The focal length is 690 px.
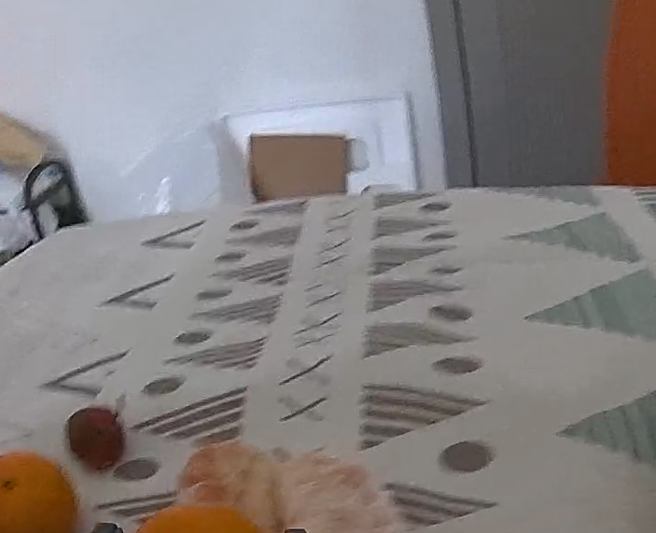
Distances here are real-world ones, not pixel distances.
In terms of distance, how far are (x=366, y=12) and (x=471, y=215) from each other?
127.0 cm

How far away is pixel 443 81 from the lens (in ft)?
5.260

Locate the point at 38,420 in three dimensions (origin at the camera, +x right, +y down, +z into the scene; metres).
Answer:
(-0.131, 0.068, 0.292)

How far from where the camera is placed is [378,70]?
1.625 meters

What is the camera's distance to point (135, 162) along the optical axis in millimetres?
1825

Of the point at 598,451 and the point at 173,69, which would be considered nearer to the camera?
the point at 598,451

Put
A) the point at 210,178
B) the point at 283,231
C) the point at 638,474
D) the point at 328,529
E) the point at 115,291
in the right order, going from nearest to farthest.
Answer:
the point at 328,529, the point at 638,474, the point at 115,291, the point at 283,231, the point at 210,178

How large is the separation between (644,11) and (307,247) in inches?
17.78

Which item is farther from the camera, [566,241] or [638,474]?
[566,241]

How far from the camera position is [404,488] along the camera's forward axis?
23.2cm

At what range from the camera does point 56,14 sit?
5.454ft

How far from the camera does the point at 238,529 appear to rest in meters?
0.119

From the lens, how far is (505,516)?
213mm

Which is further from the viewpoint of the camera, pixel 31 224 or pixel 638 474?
pixel 31 224

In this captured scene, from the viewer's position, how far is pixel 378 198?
480 millimetres

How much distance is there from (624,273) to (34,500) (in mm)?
296

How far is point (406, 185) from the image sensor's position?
5.574 ft

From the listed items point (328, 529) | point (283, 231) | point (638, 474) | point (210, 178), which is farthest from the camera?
point (210, 178)

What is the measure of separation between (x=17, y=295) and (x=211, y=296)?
15.1 cm

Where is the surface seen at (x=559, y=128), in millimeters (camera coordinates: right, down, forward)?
(558, -340, 1592)

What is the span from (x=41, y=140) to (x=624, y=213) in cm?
175.5

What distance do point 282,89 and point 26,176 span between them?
2.267 feet

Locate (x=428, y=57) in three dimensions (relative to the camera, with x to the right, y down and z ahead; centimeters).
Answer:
(24.8, -49.5, 159.4)
